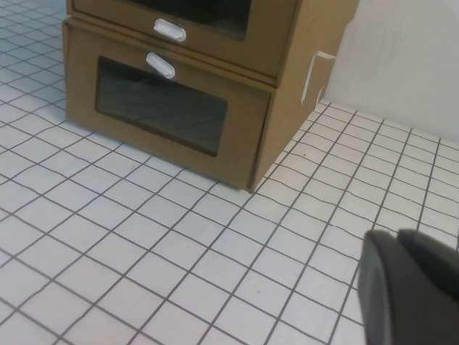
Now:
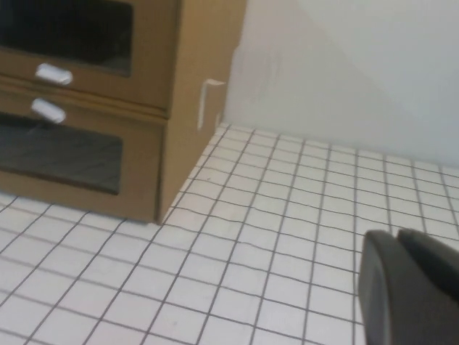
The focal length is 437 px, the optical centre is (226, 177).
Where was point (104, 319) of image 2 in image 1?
[192, 272]
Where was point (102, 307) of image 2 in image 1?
[191, 261]
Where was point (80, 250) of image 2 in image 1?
[175, 203]
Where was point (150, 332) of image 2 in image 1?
[234, 294]
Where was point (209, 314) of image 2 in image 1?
[294, 290]
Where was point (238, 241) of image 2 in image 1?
[330, 224]
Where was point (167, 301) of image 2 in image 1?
[253, 268]
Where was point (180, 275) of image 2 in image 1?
[268, 246]
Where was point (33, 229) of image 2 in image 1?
[134, 176]
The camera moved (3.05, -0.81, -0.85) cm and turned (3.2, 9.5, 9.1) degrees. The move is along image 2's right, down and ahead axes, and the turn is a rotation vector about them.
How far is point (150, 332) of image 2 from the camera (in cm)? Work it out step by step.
Same point in image 1: (234, 294)
Lens distortion: small
Corrected for the turn = (234, 294) rotated by (-3.2, -9.5, -9.1) degrees = (182, 324)
Parallax in x = 182 − 150 = 32 px
Pixels from centre = 182 − 226 = -44 px
Depth = (focal length × move right − pixels from centre × move ahead) / parallax = (437 × 3.05 − (-44) × (-0.85)) / 32 = (1332.85 − 37.4) / 32 = 1295.45 / 32 = 40.5 cm
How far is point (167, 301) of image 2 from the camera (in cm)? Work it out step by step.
Same point in image 1: (253, 268)
Lens distortion: small
Corrected for the turn = (253, 268) rotated by (-3.2, -9.5, -9.1) degrees = (197, 294)
Parallax in x = 197 − 167 = 30 px
Pixels from centre = 197 − 226 = -29 px
Depth = (focal length × move right − pixels from centre × move ahead) / parallax = (437 × 3.05 − (-29) × (-0.85)) / 30 = (1332.85 − 24.65) / 30 = 1308.2 / 30 = 43.6 cm
